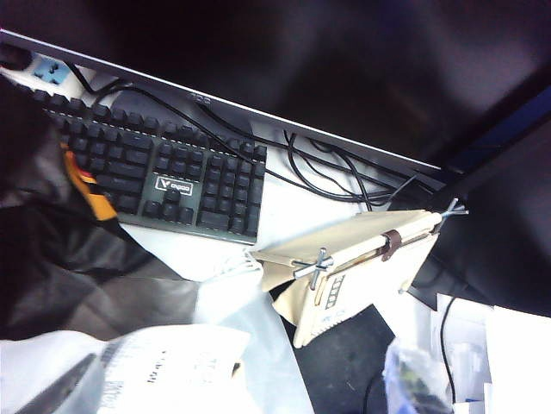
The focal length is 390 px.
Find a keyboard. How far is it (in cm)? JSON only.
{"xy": [167, 177], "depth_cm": 48.3}
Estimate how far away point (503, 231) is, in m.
0.48
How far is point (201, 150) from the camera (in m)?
0.51
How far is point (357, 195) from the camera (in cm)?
60.9
